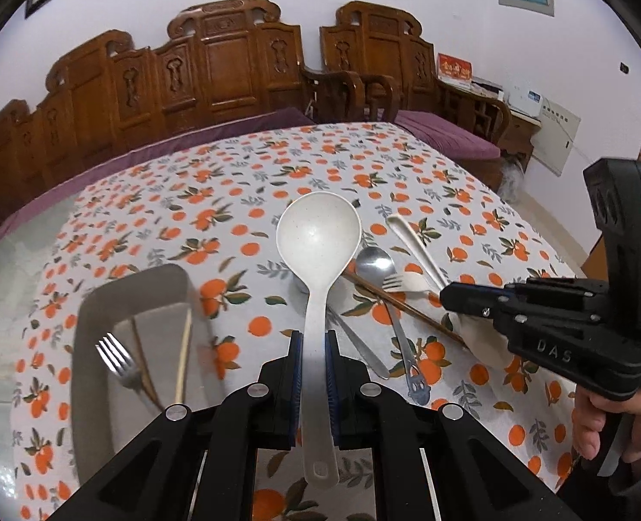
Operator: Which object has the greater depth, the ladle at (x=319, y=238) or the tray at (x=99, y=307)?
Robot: the tray
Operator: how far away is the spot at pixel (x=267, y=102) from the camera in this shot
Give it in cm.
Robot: 105.1 cm
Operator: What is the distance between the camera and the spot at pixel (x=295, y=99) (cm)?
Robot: 108.8 cm
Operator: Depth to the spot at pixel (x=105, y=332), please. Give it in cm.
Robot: 19.5 cm
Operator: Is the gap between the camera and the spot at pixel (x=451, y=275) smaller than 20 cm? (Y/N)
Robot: N
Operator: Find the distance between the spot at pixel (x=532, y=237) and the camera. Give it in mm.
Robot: 339 mm
